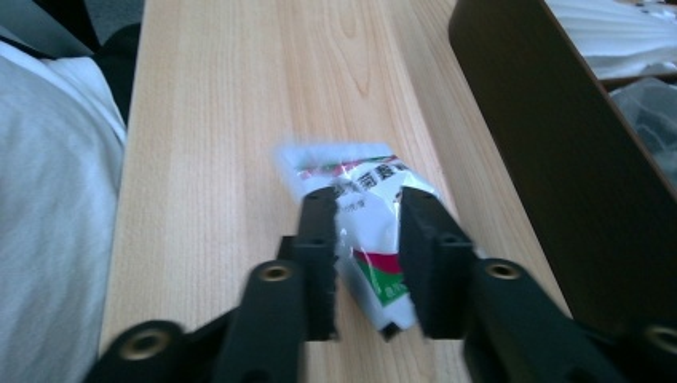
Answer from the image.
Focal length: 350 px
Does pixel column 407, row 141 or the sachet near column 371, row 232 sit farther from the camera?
pixel column 407, row 141
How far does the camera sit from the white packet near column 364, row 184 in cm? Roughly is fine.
roughly 14 centimetres
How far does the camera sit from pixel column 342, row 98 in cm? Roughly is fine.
roughly 19 centimetres
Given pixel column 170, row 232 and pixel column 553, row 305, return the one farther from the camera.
pixel column 170, row 232
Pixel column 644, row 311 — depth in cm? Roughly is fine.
roughly 11 centimetres
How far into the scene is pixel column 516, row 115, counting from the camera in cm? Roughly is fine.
roughly 17 centimetres
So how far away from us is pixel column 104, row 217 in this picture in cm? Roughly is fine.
roughly 17 centimetres
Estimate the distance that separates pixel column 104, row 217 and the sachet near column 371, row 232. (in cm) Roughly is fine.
roughly 13 centimetres
